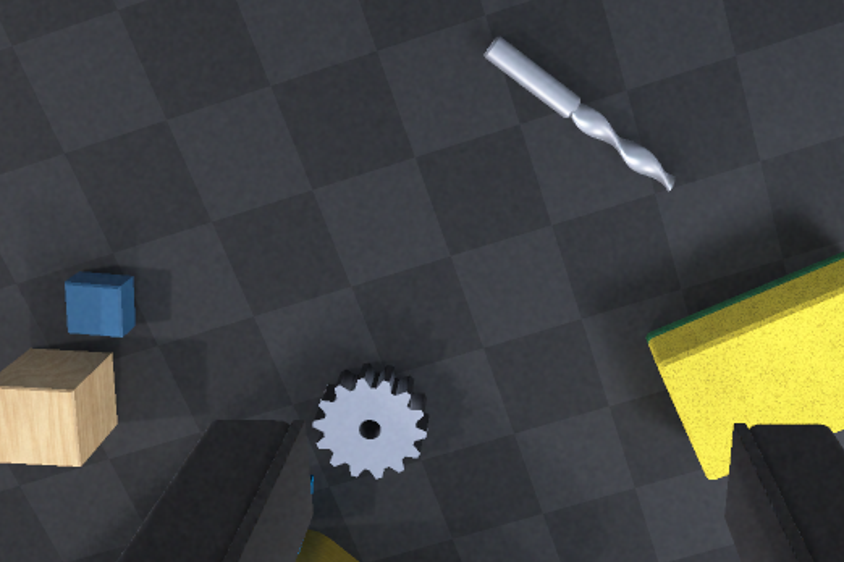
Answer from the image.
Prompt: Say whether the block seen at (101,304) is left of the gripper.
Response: yes

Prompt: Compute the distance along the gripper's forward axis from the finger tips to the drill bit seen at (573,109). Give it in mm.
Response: 255 millimeters

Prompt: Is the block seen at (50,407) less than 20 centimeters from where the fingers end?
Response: no

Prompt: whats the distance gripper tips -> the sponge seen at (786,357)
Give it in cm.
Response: 28.0 centimeters

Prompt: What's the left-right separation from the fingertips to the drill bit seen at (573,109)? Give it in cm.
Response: right by 2.3 centimeters

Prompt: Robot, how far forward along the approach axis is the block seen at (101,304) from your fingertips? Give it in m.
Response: 0.243 meters

